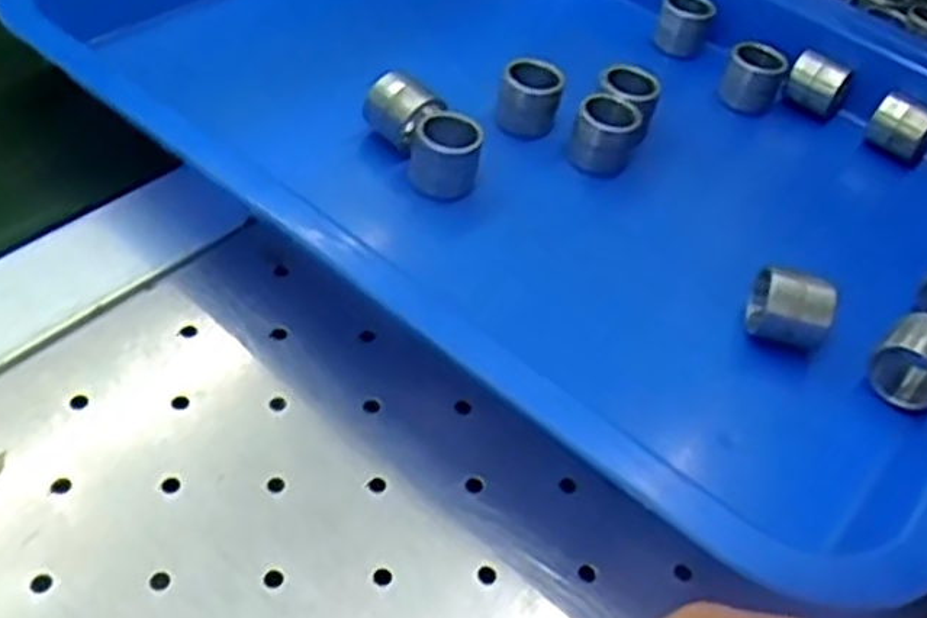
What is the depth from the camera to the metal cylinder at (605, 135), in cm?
41.9
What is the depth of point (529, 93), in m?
0.422
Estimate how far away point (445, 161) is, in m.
0.381
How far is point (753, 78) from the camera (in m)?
0.460
